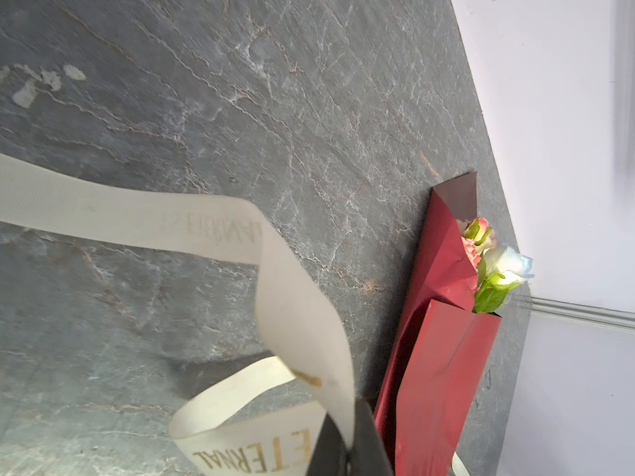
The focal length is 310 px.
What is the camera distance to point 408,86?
13.46 inches

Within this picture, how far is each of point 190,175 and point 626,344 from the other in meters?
1.021

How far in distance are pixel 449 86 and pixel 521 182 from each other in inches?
11.85

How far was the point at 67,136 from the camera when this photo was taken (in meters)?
0.155

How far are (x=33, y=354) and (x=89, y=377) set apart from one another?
0.025m

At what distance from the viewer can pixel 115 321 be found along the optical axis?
0.170 m

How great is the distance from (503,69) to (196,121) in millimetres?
474

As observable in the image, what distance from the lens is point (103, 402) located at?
0.167m

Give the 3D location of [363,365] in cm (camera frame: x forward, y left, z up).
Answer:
(31.1, -4.9, -12.2)

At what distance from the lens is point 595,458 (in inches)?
24.61

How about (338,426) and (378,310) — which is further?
(378,310)

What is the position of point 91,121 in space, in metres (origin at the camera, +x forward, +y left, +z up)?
(0.161, 0.108, 0.052)

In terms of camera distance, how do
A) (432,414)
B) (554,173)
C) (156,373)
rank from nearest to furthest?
(156,373) → (432,414) → (554,173)

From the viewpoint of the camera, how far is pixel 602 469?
0.610 meters

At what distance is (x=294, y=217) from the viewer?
24.5cm

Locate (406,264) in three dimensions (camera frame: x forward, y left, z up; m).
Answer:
(0.356, -0.106, -0.030)

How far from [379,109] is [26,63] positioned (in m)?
0.254

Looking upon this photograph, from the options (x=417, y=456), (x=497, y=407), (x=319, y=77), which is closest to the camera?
(x=319, y=77)

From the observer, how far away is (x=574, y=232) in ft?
2.021

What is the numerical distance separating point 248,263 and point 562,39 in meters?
0.493

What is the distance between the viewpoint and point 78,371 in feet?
0.525

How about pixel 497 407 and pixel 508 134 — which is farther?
pixel 497 407

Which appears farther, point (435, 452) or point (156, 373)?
point (435, 452)
